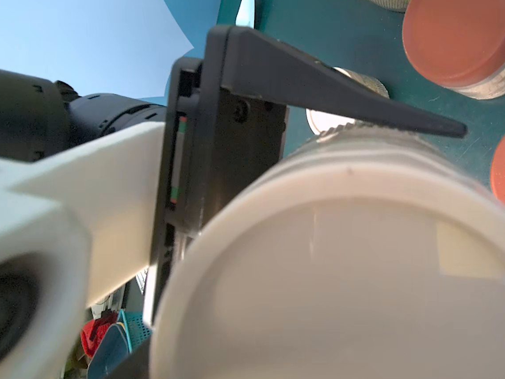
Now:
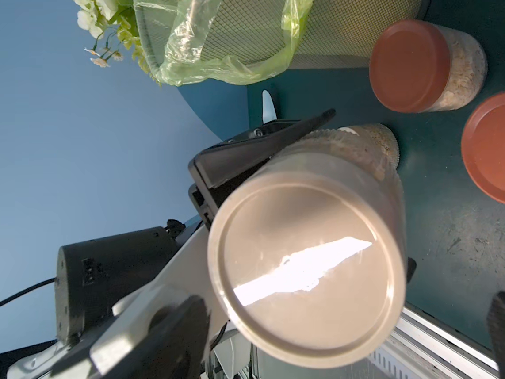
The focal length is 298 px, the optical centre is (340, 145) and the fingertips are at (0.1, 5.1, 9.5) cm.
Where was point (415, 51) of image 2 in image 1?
[483, 10]
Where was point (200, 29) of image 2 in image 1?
out of view
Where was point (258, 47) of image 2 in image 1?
out of view
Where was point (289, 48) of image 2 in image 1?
out of view
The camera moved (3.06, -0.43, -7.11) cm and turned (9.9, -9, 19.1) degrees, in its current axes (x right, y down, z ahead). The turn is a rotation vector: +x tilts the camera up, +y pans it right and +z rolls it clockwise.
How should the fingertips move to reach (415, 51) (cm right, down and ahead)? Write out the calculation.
Match in image 1: (483, 10)
Lens distortion: small
With the camera's turn undone = (483, 10) rotated by (-9.9, 9, -19.1) degrees = (485, 14)
Shift in x = 485 - 415 = 70 px
Pixels from centre = 485 - 340 = 145 px
Depth = (focal length × move right - pixels from centre × move ahead) / shift = (298 × 3.06 - 145 × (-7.11)) / 70 = (911.88 - (-1030.95)) / 70 = 1942.83 / 70 = 27.8 cm
Right of the camera ≈ 7.0 cm
Down from the camera ≈ -8.1 cm
From the fingertips = (right, down, depth) - fingertips = (7.0, -8.1, 27.8) - (0.1, 5.1, 9.5) = (6.9, -13.2, 18.3) cm
Between the fingers? no
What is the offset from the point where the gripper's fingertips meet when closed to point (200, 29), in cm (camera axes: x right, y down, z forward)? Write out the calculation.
Match in image 1: out of view, so can't triangulate
Depth by eye ≈ 20.4 cm
Right of the camera ≈ -9.6 cm
Down from the camera ≈ -7.3 cm
From the fingertips = (right, down, depth) - fingertips = (-9.6, -7.3, 20.4) - (0.1, 5.1, 9.5) = (-9.7, -12.4, 10.9) cm
Between the fingers? no
